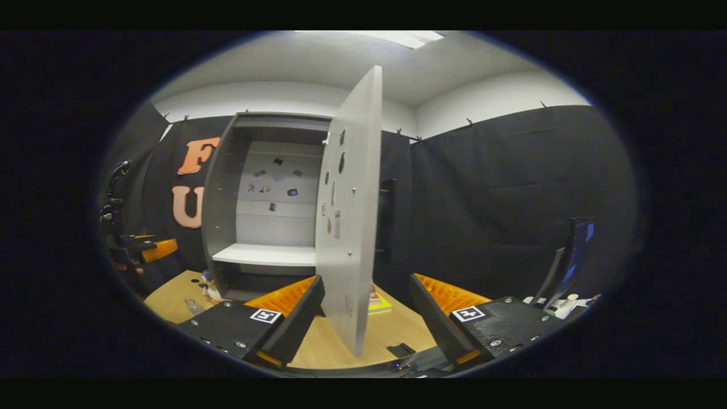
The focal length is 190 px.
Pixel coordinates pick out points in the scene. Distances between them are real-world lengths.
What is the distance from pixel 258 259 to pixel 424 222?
114.9 cm

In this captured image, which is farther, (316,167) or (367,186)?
(316,167)

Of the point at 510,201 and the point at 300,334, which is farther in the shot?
the point at 510,201

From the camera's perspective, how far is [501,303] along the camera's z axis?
0.214 feet

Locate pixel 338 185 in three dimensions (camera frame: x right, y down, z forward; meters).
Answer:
(-0.047, -0.047, 0.307)

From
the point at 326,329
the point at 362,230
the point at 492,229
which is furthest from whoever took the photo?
the point at 492,229

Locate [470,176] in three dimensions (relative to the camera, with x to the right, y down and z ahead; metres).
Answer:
(0.720, -0.254, 1.065)

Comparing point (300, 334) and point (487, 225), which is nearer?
point (300, 334)

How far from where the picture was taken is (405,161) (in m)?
1.476

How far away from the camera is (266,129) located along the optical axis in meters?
0.574

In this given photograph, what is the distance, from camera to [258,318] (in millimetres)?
63

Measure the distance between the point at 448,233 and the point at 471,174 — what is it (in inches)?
19.26

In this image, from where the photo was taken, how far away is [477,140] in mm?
1032

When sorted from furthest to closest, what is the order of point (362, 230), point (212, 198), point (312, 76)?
1. point (312, 76)
2. point (212, 198)
3. point (362, 230)

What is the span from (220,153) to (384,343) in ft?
3.082

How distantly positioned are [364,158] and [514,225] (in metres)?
1.033

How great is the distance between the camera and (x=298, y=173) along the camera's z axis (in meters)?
0.837

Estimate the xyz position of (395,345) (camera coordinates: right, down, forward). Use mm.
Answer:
(109, 553, 466)

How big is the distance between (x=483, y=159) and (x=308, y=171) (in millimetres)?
1101

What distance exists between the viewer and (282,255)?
1.908 ft

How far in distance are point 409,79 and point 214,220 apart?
2.907 m

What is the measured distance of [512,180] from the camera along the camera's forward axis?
80.0 centimetres

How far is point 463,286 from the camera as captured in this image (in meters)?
0.940
